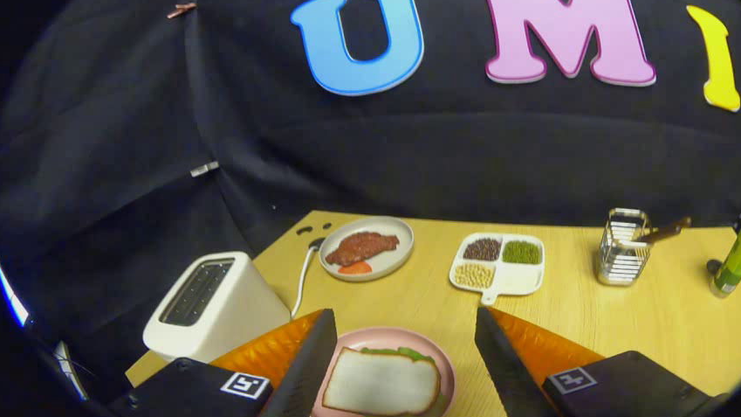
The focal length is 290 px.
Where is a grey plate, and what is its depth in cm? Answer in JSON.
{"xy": [401, 226], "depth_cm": 59.2}
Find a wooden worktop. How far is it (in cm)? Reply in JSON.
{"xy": [628, 314], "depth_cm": 29.2}
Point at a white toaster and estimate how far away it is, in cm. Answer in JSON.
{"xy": [213, 311], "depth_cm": 23.4}
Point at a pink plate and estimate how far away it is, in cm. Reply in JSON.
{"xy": [445, 379], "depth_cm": 27.0}
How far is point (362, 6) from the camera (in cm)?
43.7
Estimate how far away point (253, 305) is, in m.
0.306
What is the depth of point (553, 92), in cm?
42.3
